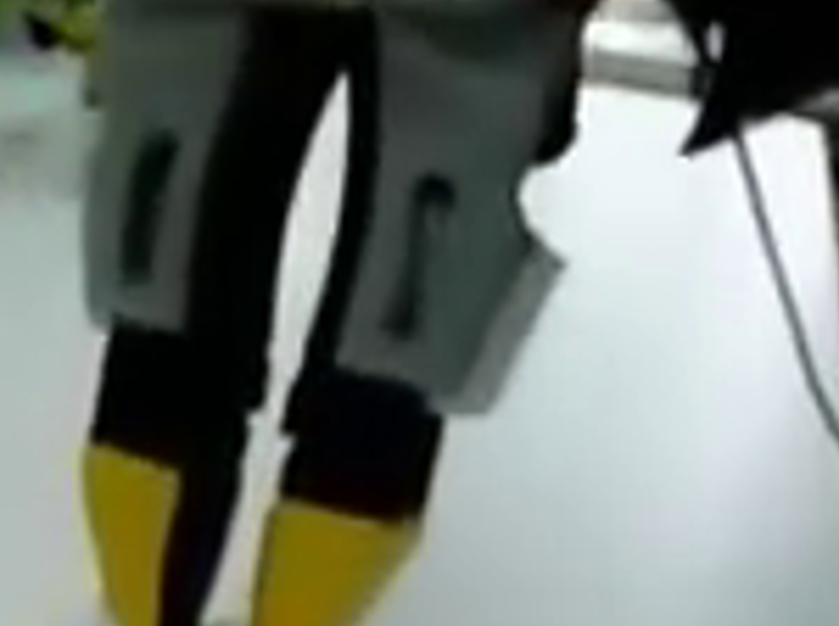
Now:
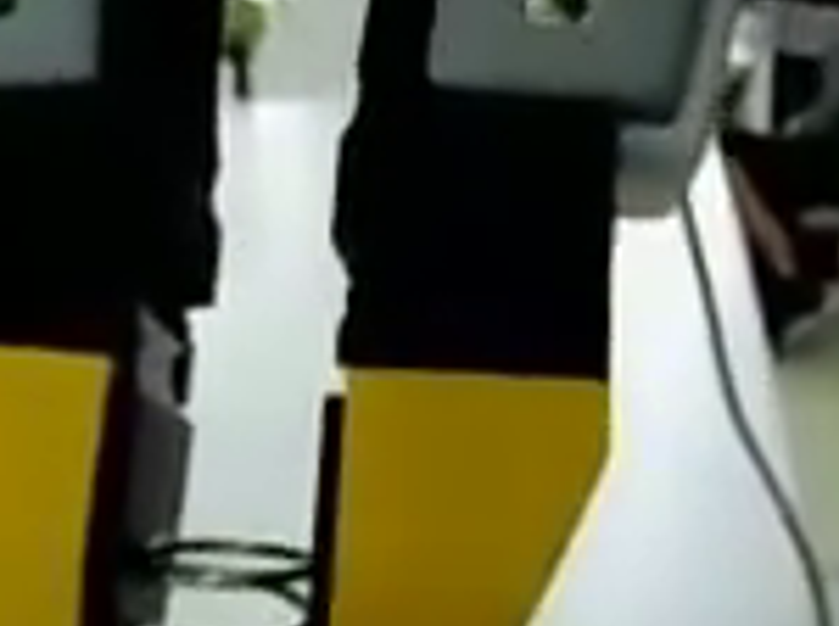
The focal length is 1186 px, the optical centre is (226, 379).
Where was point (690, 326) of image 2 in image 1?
[776, 313]
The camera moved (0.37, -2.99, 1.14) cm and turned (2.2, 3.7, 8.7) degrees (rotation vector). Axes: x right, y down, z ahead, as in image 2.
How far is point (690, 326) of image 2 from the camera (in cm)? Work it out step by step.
Same point in image 1: (776, 313)
Lens distortion: too large to triangulate
Depth ≈ 68.0 cm
